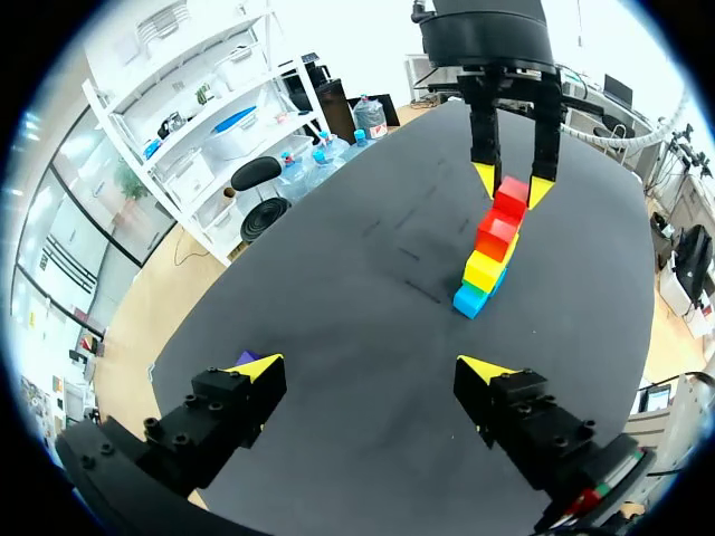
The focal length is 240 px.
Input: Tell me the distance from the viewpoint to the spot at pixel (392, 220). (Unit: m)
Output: Around 0.360 m.
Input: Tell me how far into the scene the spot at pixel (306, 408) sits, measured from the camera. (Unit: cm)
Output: Approximately 23.9 cm.
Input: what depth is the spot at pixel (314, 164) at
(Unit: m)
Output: Depth: 1.176 m.
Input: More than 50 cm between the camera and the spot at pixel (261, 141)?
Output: Yes
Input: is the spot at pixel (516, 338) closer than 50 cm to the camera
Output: Yes
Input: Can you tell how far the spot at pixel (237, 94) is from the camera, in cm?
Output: Approximately 88.3 cm.
